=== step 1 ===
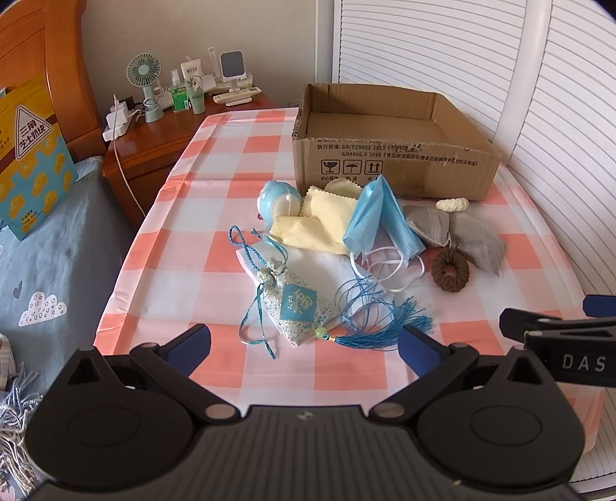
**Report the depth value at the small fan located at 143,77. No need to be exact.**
0.59 m

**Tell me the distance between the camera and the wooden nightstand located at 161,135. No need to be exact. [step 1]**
0.61 m

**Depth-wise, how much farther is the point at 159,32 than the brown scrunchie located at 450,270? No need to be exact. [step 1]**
0.36 m

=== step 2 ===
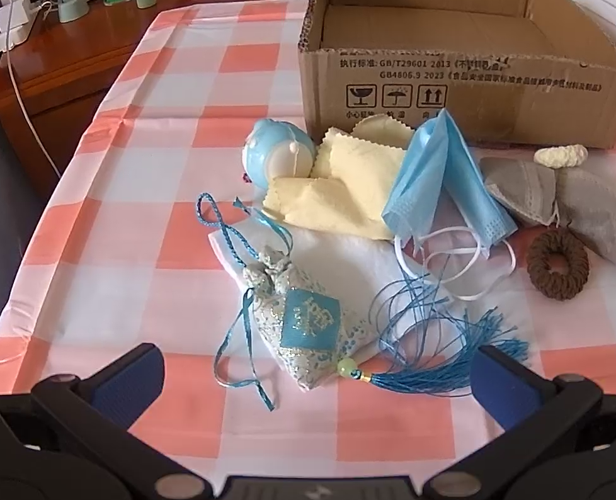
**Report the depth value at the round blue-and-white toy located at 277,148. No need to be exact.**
0.28 m

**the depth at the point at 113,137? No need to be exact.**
0.35 m

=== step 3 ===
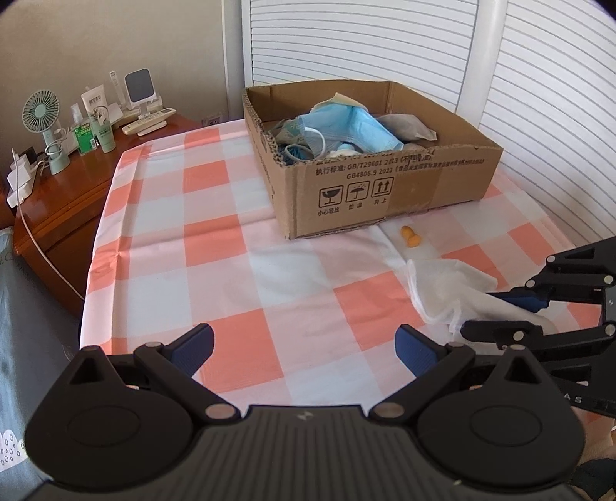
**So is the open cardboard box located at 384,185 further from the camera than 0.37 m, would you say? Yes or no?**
No

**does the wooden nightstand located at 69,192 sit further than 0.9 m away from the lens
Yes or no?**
No

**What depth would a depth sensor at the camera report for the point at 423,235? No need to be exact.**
0.27 m

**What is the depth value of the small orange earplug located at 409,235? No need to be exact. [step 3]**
0.25 m

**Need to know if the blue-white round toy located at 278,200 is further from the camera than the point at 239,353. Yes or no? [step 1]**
Yes

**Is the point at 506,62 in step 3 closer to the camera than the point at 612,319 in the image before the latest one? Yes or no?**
No

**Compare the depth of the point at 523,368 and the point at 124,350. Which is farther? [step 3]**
The point at 124,350

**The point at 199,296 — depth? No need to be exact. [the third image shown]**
0.22 m

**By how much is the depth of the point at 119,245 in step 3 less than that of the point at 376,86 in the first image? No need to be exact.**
0.20 m

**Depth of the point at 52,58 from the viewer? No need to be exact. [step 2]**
0.60 m

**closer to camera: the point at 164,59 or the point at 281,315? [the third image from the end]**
The point at 281,315

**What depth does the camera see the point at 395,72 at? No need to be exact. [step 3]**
0.51 m

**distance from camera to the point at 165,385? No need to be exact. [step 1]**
0.07 m

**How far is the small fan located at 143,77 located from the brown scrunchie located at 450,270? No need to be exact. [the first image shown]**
0.86 m

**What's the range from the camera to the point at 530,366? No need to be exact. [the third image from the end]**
0.07 m

